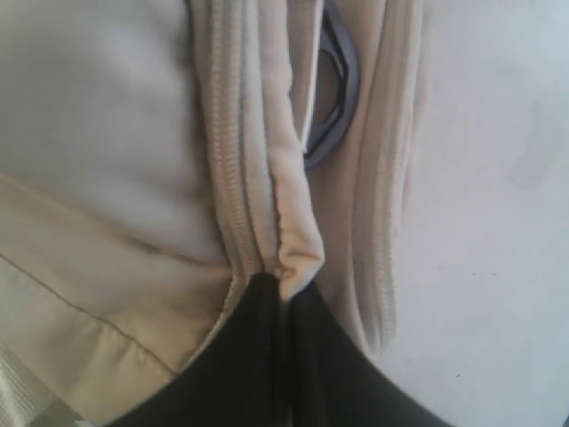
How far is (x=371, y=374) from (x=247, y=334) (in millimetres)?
25

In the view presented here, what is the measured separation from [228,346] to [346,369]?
2.2 cm

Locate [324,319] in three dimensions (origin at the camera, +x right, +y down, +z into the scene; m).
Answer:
(0.009, 0.026, 0.093)

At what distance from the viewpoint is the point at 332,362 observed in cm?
7.8

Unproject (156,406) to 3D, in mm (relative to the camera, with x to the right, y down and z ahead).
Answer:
(-18, 29, 62)

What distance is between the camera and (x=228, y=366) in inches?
2.94

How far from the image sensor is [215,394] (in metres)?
0.066

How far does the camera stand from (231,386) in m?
0.069

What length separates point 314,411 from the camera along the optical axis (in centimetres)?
6.3

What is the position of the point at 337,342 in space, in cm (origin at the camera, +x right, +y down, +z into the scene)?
(1.0, 2.8, 8.5)

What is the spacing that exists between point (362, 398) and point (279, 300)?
4.4 centimetres

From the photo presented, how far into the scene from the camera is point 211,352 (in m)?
0.079

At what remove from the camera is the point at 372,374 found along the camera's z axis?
7.5 centimetres

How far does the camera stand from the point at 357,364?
0.078 metres

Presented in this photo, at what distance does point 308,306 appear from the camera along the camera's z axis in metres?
0.099
